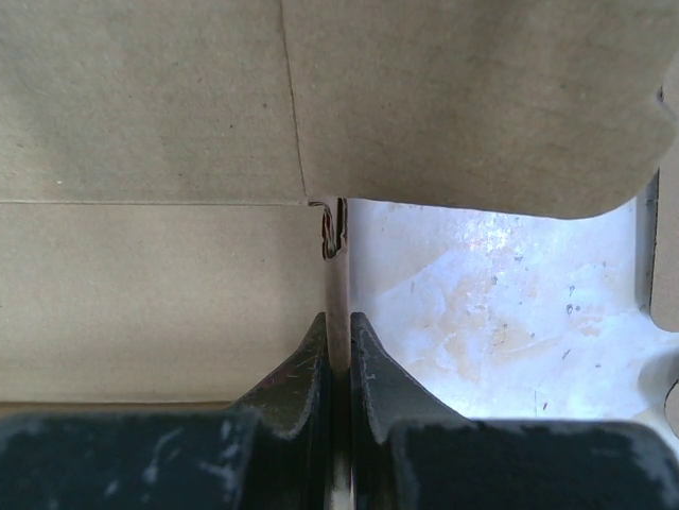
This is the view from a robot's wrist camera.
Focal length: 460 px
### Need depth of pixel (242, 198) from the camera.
13.6 cm.

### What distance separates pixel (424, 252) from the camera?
14.9 cm.

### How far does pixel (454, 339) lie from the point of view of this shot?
16.0 cm.

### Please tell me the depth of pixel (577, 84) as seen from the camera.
11.0 cm.

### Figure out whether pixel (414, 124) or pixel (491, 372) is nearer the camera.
Pixel (414, 124).

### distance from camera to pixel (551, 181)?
12.0 cm.

